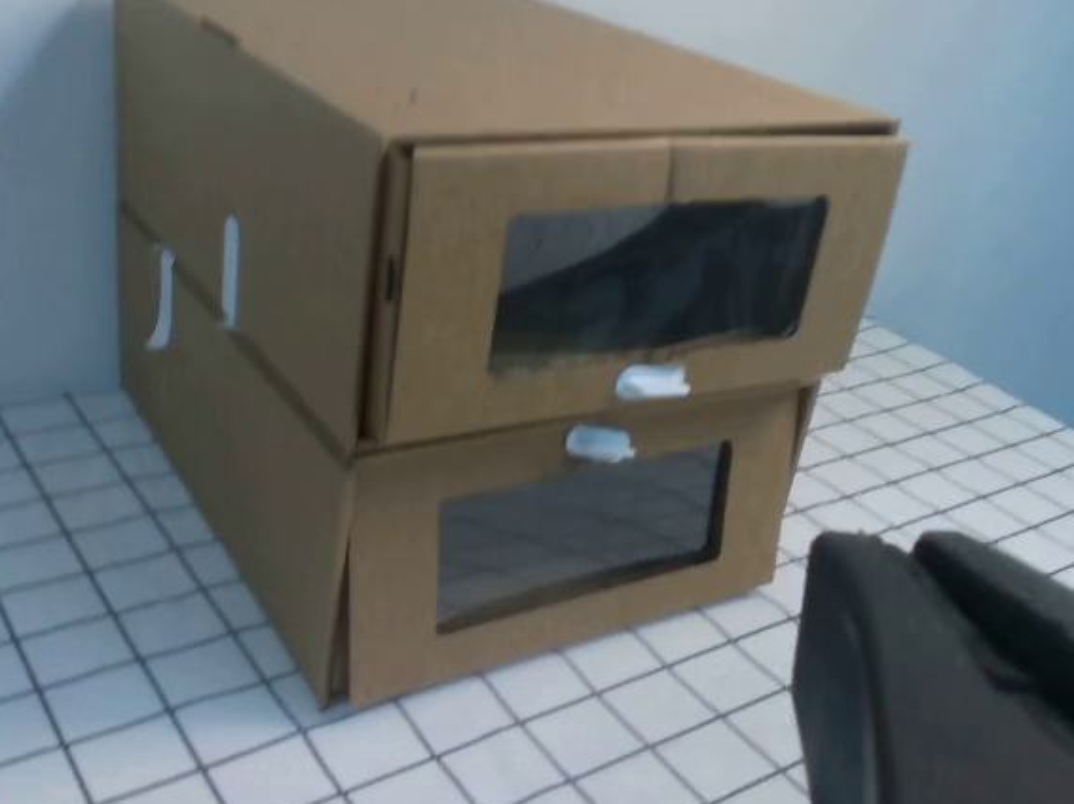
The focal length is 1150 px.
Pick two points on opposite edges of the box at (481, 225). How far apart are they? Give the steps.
Real span ≈ 38.6 cm
Edges: (128, 206), (879, 248)
Span in the image = √((879 - 128)² + (248 - 206)²) = 752 px
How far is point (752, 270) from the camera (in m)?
0.50
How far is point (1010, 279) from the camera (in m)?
1.09
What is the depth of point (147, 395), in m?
0.66
